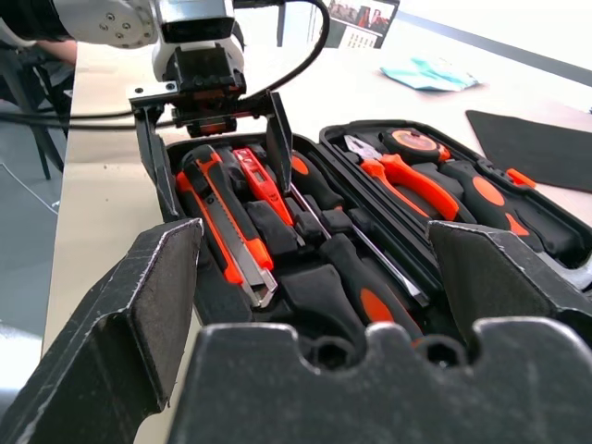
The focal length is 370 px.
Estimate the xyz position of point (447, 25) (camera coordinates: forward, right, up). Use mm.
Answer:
(965, 405, 510)

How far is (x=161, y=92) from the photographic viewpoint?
232 mm

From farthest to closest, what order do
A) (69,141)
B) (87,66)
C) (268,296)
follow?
(87,66) > (69,141) > (268,296)

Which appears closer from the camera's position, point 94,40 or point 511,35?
point 94,40

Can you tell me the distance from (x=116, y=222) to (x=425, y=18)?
3.431 ft

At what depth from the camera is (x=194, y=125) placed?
0.849 ft

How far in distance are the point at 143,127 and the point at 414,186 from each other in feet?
0.709

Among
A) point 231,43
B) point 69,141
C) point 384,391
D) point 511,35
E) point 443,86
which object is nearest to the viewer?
point 384,391

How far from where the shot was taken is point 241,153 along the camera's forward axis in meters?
0.318

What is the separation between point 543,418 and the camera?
0.127 feet

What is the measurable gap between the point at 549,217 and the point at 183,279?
0.314 meters

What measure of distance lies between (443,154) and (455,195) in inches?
2.82

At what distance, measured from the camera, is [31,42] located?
11.50 inches

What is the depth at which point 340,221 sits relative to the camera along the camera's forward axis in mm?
258

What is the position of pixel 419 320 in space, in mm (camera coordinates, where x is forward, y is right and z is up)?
(213, 73, -60)

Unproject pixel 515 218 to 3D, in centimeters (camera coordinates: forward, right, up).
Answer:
(28.0, 17.0, -0.1)

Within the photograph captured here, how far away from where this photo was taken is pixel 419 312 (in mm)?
217

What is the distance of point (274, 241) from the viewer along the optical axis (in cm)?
23.8

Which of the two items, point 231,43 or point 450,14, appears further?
point 450,14

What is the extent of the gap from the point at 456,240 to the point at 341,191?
0.682 feet

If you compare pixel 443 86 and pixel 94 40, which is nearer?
pixel 94 40

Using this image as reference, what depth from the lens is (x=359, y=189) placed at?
0.941ft

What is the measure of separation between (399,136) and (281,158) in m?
0.171
